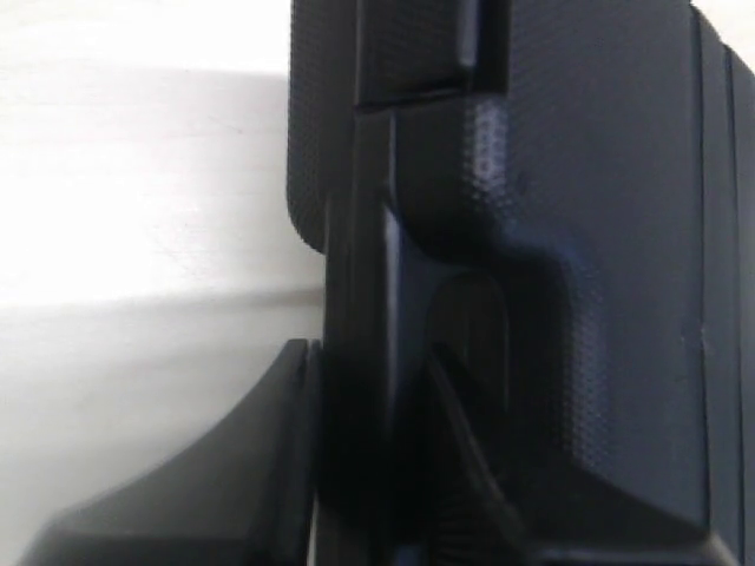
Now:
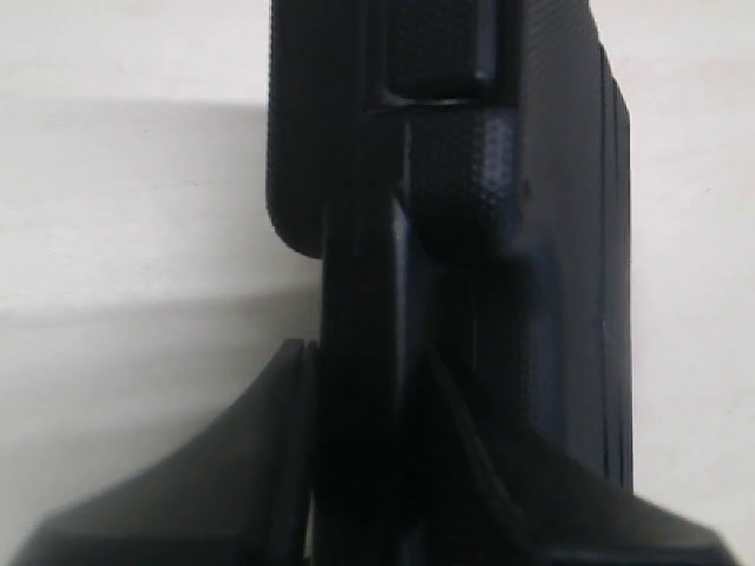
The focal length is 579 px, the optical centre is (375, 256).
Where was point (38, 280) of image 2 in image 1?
[65, 232]
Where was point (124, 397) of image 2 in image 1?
[160, 369]
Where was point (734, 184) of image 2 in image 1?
out of view
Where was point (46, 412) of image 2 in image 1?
[73, 383]
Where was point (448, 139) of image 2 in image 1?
moved
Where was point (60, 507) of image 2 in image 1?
[87, 493]
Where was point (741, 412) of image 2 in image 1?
out of view
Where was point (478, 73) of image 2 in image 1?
moved
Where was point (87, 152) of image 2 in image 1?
[122, 91]
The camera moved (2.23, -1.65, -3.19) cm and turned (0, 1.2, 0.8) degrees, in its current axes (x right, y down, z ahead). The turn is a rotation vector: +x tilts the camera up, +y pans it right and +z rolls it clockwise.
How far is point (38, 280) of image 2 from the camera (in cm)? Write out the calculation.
In image 1: (65, 232)
Lens distortion: small
With the camera's turn undone = (65, 232) rotated by (0, -1.2, -0.8) degrees = (49, 236)
Shift in y = 236 - 280 = -44 px
Pixels from centre = 236 - 256 = -20 px
Depth = (focal length * move down - pixels from centre * move ahead) / shift = (579 * (-1.65) - (-20) * (-3.19)) / (-44) = (-955.35 - 63.8) / (-44) = -1019.15 / (-44) = 23.2 cm
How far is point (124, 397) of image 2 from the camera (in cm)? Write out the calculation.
In image 1: (160, 369)
Lens distortion: small
With the camera's turn undone = (160, 369) rotated by (0, -1.2, -0.8) degrees = (148, 373)
Shift in x = 148 - 124 = 24 px
Pixels from centre = 148 - 375 = -227 px
Depth = (focal length * move right - pixels from centre * move ahead) / shift = (579 * 2.23 - (-227) * (-3.19)) / 24 = (1291.17 - 724.13) / 24 = 567.04 / 24 = 23.6 cm
